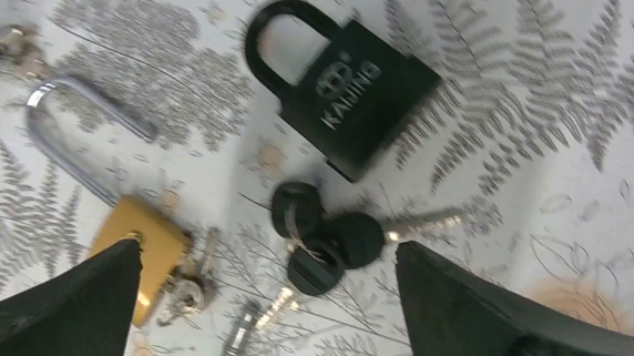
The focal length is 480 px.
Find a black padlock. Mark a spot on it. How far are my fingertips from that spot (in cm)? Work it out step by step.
Where the fingertips would meet: at (268, 253), depth ≈ 14.9 cm
Black padlock: at (358, 93), depth ≈ 19.8 cm
Forward = object depth - fingertip depth = 19.8 - 14.9 = 4.9 cm
Right of the fingertips ≈ 3.7 cm
Down from the fingertips ≈ -6.0 cm
Distance = sqrt(forward^2 + right^2 + down^2) = sqrt(4.9^2 + 3.7^2 + (-6.0)^2) = 8.6 cm
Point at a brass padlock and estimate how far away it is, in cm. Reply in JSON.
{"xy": [136, 222], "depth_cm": 24.7}
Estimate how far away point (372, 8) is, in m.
0.221
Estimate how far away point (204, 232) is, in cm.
25.2
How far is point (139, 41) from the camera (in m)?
0.257
